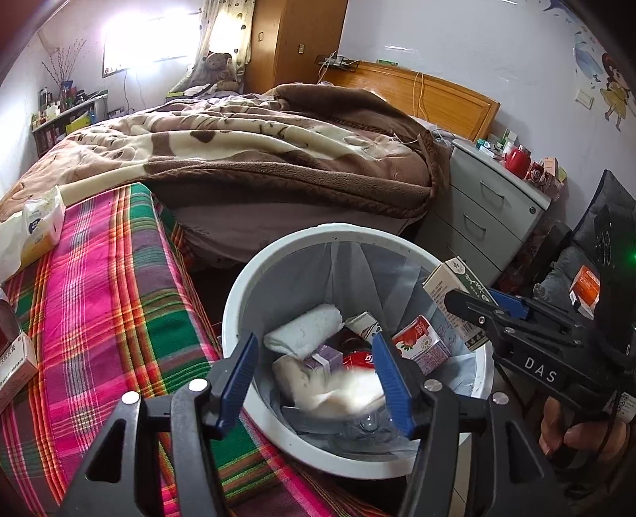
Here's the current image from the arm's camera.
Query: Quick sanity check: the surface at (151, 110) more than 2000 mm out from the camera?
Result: no
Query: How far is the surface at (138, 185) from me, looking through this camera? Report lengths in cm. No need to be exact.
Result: 29
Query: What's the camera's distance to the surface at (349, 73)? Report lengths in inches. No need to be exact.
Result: 52
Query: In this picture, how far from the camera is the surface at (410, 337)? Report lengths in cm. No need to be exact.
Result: 25
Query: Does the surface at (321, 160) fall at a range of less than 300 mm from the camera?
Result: no
